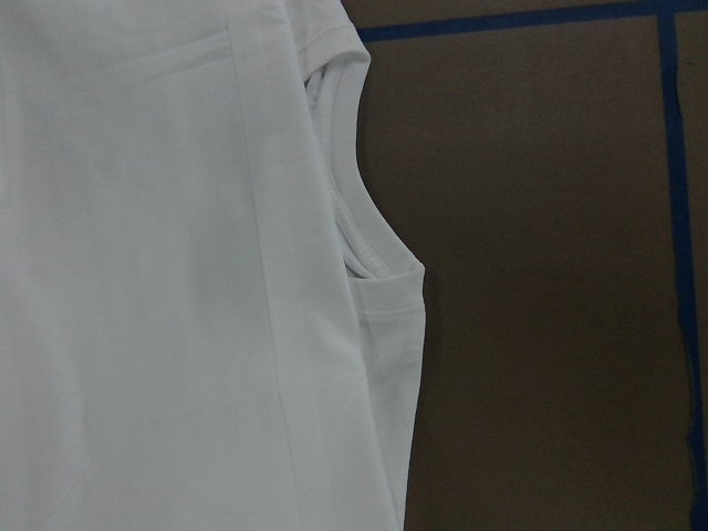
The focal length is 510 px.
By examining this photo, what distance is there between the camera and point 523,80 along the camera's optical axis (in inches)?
12.56

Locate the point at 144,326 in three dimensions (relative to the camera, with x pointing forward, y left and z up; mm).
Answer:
(337, 139, -41)

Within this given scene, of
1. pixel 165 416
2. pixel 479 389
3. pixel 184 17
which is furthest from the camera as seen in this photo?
pixel 184 17

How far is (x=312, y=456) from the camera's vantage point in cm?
30.8

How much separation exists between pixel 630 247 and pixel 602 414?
9.8 cm

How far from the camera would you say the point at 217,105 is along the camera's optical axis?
346mm

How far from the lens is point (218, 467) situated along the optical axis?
1.035 ft

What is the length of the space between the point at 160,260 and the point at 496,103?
0.786ft

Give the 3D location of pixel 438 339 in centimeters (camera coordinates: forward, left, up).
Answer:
(31.0, -5.0, -4.6)

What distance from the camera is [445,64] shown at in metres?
0.328

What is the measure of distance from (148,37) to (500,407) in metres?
0.344

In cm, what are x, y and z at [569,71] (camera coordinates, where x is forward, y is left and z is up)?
(31.5, -13.2, 11.9)

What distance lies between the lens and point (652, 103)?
30.5 centimetres

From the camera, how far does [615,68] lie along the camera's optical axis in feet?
1.019

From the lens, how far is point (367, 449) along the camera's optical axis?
306 millimetres

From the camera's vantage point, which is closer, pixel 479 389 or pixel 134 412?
pixel 479 389

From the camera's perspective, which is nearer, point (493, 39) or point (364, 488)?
point (364, 488)

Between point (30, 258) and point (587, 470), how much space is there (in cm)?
38.5

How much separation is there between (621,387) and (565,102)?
0.566 feet

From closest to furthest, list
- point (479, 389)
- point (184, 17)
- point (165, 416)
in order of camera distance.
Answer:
point (479, 389)
point (165, 416)
point (184, 17)

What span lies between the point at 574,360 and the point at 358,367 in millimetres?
126

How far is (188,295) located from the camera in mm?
334
